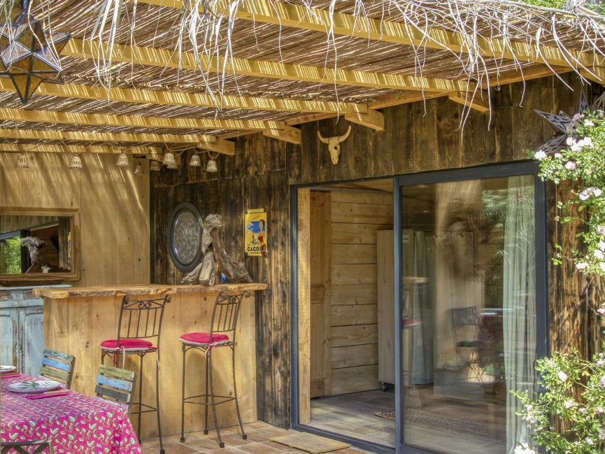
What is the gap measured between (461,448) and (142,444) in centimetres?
229

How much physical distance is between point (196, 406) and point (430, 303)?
2124 millimetres

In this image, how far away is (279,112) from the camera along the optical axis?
5.24 meters

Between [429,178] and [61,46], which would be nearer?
[61,46]

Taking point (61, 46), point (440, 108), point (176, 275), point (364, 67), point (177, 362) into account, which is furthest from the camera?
point (176, 275)

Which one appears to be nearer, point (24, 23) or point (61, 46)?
point (24, 23)

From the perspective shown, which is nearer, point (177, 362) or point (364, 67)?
point (364, 67)

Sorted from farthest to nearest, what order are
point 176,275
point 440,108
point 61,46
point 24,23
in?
1. point 176,275
2. point 440,108
3. point 61,46
4. point 24,23

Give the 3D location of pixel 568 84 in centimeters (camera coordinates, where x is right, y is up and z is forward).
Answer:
(142, 76, 411)

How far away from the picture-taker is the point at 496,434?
4.55 meters

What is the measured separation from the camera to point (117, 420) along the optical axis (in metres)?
3.28

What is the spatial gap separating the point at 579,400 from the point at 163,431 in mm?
3068

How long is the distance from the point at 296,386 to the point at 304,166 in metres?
1.71

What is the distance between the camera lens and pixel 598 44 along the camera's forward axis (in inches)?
149

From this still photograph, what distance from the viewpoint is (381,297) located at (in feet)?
24.2

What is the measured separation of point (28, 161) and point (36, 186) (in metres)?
0.27

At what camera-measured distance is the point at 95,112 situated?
498cm

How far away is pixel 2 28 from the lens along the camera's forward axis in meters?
2.32

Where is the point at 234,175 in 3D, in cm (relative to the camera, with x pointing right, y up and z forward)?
(-58, 44, 634)

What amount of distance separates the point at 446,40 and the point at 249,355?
3441 mm

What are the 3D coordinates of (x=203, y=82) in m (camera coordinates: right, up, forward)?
(-0.57, 0.83, 4.25)

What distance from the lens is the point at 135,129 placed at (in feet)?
18.5

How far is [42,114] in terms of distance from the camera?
477cm
